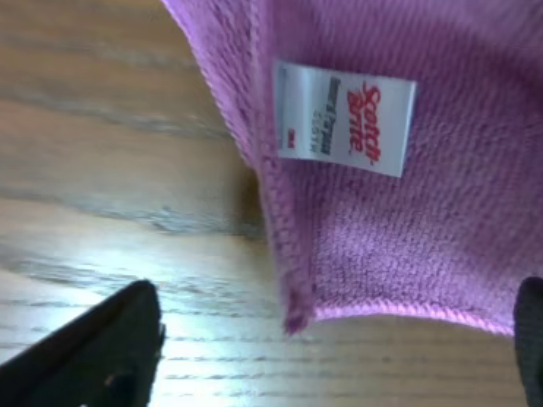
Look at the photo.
**To pick up the tag, how wide is it across?**
Best guess: 2.1 centimeters.

**How far from the camera would you say the tag is?**
Roughly 11.1 centimeters.

